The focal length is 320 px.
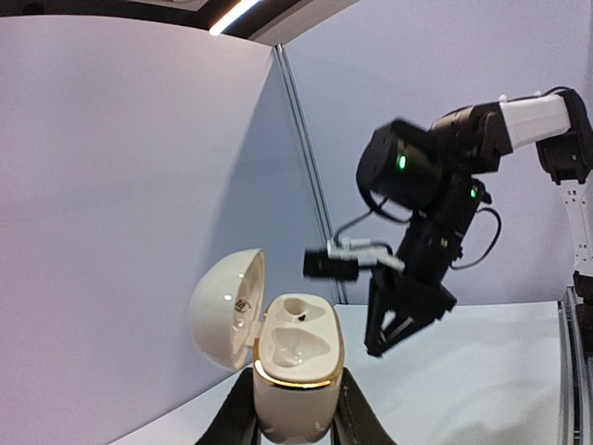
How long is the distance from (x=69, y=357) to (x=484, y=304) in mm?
1008

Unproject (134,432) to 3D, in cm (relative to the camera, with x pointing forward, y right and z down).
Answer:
(49.9, -33.5, 45.1)

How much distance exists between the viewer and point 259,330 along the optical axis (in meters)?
0.084

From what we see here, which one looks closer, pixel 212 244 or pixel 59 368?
pixel 59 368

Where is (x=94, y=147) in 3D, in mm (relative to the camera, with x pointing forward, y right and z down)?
(552, -411, -145)

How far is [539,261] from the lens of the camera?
63.6cm

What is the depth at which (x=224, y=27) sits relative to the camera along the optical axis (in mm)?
2226

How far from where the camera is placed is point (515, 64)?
579 mm

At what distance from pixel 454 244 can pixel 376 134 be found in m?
0.125

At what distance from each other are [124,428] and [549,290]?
1.066 meters

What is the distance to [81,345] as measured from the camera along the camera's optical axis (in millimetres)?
477

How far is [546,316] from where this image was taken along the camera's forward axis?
0.533 metres

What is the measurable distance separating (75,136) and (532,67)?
104.1 cm

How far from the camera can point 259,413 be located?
7.0 cm

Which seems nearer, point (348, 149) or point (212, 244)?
point (212, 244)

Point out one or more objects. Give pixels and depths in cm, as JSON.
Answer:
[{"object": "case", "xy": [295, 366], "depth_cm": 7.1}]

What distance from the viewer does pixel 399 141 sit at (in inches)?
9.69
